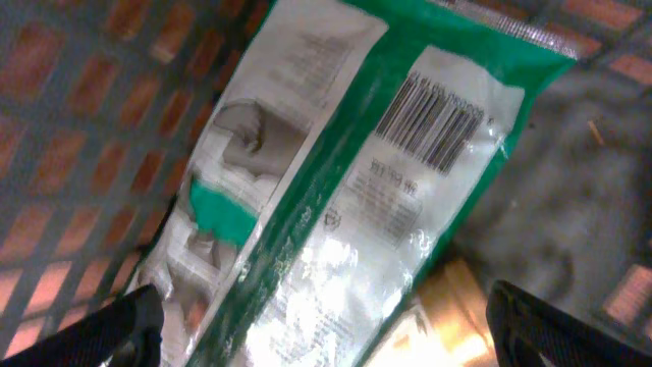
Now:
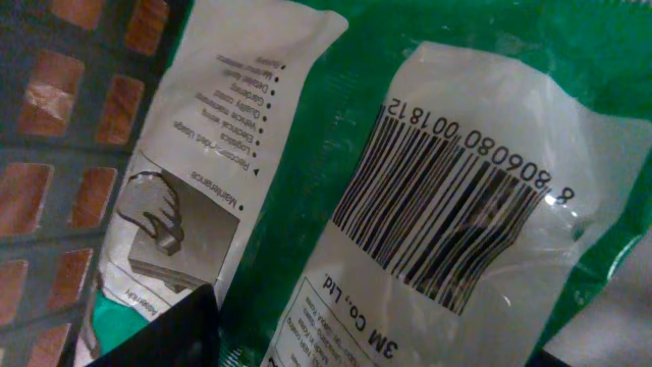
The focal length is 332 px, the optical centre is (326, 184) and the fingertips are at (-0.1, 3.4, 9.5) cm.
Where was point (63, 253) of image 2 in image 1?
[147, 151]
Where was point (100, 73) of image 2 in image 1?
[202, 27]
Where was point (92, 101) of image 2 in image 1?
[191, 44]
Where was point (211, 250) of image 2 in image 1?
[284, 150]
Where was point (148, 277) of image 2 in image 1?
[236, 166]
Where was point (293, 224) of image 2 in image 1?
[347, 136]
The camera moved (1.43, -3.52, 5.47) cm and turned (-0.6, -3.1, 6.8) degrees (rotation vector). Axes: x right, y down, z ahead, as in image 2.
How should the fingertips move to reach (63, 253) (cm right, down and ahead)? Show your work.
Match in image 1: (147, 151)
Lens distortion: small
Corrected for the turn = (147, 151) rotated by (0.6, 3.1, -6.8) degrees = (167, 168)
Disparity in x = 167 - 63 = 104 px
Pixels from centre = 167 - 326 = -159 px
Depth = (focal length · move right - pixels from centre · move ahead) / disparity = (332 · 1.43 - (-159) · 5.47) / 104 = (474.76 - (-869.73)) / 104 = 1344.49 / 104 = 12.9 cm
Right of the camera ≈ -10.4 cm
Down from the camera ≈ 2.7 cm
From the fingertips = (right, down, depth) - fingertips = (-10.4, 2.7, 12.9) - (-0.1, 3.4, 9.5) = (-10.3, -0.7, 3.4) cm
If I closed now, would that point be between the fingertips? no
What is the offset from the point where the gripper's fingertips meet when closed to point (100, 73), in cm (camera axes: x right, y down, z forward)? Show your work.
Match in image 1: (202, 27)
Lens distortion: small
Corrected for the turn = (202, 27) rotated by (0.6, 3.1, -6.8) degrees = (204, 40)
Disparity in x = 204 - 100 = 104 px
Pixels from centre = 204 - 326 = -122 px
Depth = (focal length · move right - pixels from centre · move ahead) / disparity = (332 · 1.43 - (-122) · 5.47) / 104 = (474.76 - (-667.34)) / 104 = 1142.1 / 104 = 11.0 cm
Right of the camera = (x - centre x) · depth / focal length = (100 - 326) · 11.0 / 332 = -7.5 cm
Down from the camera = (y - centre y) · depth / focal length = (73 - 184) · 11.0 / 332 = -3.7 cm
From the fingertips = (right, down, depth) - fingertips = (-7.5, -3.7, 11.0) - (-0.1, 3.4, 9.5) = (-7.4, -7.1, 1.5) cm
If I closed now, would that point be between the fingertips? no
